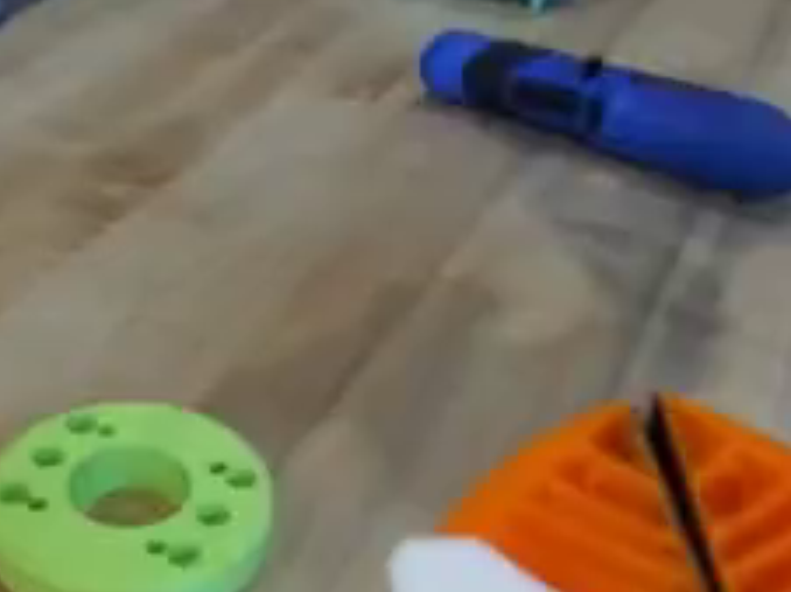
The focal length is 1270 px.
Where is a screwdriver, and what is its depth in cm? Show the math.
Location: (712, 138)
Edges: (631, 162), (653, 74)
Apparent size = √((653 - 631)² + (162 - 74)²) = 91 px
Physical size ≈ 4.4 cm
Distance from the camera = focal length · physical size / apparent size = 1270 · 4.4 / 91 = 61.4 cm
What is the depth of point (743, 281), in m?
0.562
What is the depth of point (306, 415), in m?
0.459
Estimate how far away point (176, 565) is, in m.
0.368
